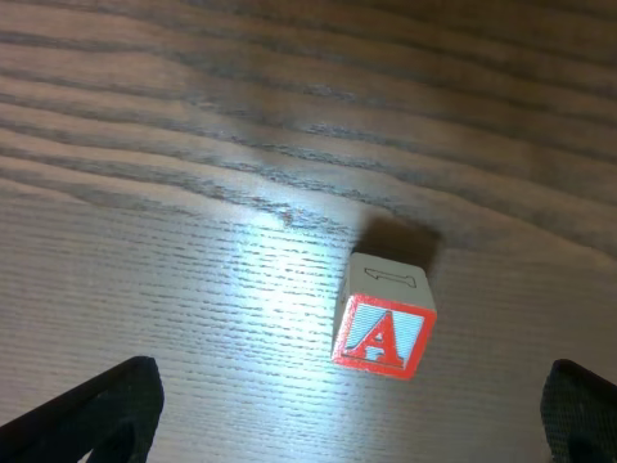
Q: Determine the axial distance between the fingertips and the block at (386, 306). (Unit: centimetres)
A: 3.9 cm
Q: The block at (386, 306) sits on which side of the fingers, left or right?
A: right
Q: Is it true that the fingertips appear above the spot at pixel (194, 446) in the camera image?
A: yes
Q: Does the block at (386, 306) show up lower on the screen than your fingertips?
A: no
